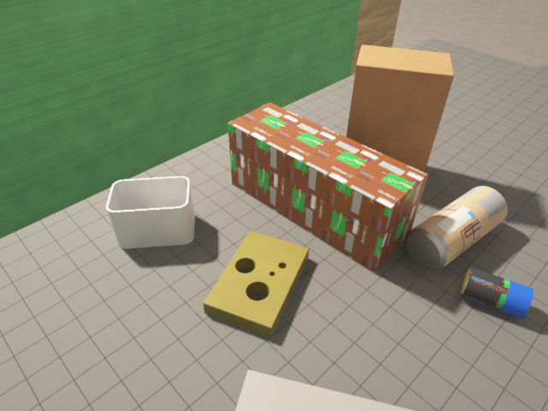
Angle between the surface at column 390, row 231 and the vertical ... 0°
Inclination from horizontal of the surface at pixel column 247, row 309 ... 0°
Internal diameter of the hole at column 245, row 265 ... 2.3 centimeters
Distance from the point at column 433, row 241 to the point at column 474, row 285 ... 6.0 centimeters
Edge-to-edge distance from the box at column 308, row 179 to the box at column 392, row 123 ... 4.1 centimeters
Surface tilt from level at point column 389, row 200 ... 1°
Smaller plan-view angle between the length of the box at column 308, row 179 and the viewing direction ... 48°
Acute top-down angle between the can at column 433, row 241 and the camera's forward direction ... 52°
